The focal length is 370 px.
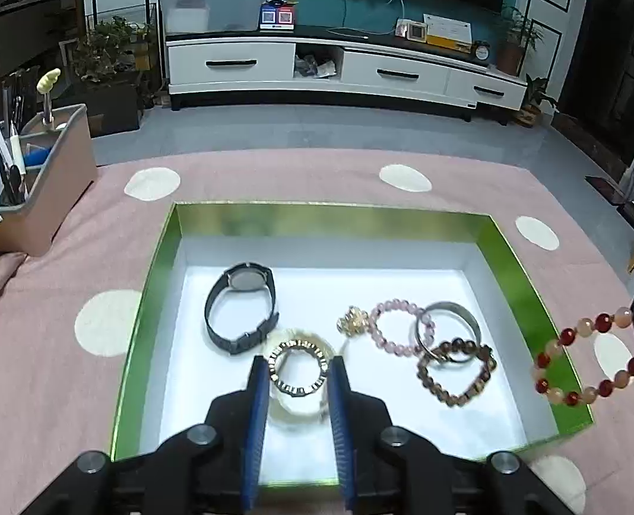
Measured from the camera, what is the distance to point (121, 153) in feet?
4.32

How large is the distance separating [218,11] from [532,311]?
172.0cm

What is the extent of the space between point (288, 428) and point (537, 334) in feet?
0.64

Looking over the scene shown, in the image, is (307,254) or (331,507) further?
(307,254)

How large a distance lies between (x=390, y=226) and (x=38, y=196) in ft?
1.13

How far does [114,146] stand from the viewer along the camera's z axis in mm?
1352

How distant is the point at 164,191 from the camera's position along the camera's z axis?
0.40 meters

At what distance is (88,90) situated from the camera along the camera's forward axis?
1.29m

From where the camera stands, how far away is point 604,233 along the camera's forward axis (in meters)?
1.37

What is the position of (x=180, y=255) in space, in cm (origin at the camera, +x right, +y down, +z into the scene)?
(-11.3, -0.2, 28.6)

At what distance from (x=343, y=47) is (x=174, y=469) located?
1853 millimetres

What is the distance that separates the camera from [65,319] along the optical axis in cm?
25.9

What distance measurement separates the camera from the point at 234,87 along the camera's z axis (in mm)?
1603

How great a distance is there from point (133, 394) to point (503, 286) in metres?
0.29

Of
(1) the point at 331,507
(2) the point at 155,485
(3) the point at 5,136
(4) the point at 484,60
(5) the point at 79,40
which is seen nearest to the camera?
(2) the point at 155,485

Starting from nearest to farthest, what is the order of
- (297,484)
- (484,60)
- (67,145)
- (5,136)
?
(297,484) → (5,136) → (67,145) → (484,60)

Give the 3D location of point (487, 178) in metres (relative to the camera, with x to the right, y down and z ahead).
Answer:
(0.266, -0.124, 0.517)

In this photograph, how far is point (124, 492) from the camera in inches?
2.30

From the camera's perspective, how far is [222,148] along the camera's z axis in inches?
55.10

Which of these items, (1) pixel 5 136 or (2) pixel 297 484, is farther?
(1) pixel 5 136

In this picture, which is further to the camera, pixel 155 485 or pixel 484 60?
pixel 484 60

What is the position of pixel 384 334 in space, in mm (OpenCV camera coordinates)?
(56, 62, 289)

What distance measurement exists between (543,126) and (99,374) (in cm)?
312.4
